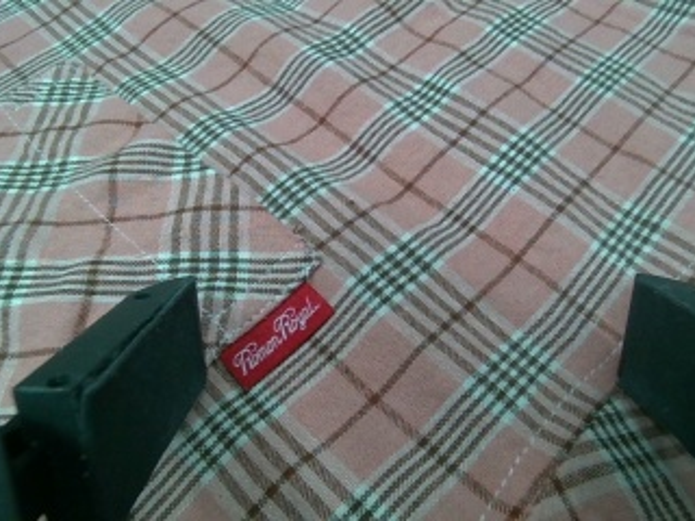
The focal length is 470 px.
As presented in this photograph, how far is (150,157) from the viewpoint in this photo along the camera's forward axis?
12.2cm

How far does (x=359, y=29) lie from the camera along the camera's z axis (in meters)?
0.14

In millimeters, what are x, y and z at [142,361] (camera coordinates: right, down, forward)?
(-28, 14, 65)

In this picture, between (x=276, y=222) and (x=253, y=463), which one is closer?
(x=253, y=463)

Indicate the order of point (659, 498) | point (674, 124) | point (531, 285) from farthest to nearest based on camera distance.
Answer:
1. point (674, 124)
2. point (531, 285)
3. point (659, 498)

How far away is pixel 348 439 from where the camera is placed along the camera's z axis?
88mm

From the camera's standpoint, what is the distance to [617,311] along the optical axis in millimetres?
98

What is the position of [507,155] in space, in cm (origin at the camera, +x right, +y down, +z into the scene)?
(4.1, -2.7, 12.0)

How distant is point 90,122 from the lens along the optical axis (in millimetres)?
129

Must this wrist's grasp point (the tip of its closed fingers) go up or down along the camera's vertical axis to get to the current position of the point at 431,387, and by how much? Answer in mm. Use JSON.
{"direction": "down", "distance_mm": 18}

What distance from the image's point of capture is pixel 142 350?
0.07 meters

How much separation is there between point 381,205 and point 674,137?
8.0cm

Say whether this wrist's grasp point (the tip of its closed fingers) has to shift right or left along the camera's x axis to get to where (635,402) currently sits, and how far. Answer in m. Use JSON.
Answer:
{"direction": "right", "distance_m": 0.042}

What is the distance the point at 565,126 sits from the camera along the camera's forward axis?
12.4cm

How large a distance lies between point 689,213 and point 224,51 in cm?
13.3

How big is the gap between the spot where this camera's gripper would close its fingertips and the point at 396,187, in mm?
25

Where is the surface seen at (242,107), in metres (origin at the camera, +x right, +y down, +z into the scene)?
(-0.029, -0.042, 0.131)

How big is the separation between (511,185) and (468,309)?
3.6cm

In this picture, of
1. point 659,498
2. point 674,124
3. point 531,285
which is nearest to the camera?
point 659,498

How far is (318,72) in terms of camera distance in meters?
0.14

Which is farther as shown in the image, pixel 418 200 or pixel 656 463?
pixel 418 200

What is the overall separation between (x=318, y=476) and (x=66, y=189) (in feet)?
0.30

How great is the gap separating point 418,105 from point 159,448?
0.339 ft

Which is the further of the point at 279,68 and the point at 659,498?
the point at 279,68

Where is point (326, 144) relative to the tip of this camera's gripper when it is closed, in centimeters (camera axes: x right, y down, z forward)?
(-1.8, -3.7, 1.2)

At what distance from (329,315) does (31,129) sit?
99 millimetres

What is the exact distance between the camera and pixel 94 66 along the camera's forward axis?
14.2 cm
